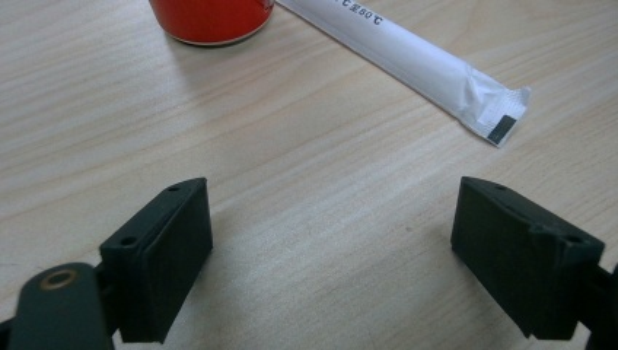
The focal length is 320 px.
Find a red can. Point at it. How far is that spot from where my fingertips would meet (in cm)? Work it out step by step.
Where the fingertips would meet: pixel (336, 196), depth ≈ 11.4 cm
Red can: pixel (204, 22), depth ≈ 13.5 cm
Forward = object depth - fingertip depth = 13.5 - 11.4 = 2.1 cm
Right of the fingertips ≈ -5.4 cm
Down from the fingertips ≈ -7.3 cm
Distance = sqrt(forward^2 + right^2 + down^2) = sqrt(2.1^2 + (-5.4)^2 + (-7.3)^2) = 9.3 cm
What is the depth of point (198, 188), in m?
0.08
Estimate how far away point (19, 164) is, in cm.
11.6
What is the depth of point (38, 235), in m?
0.10
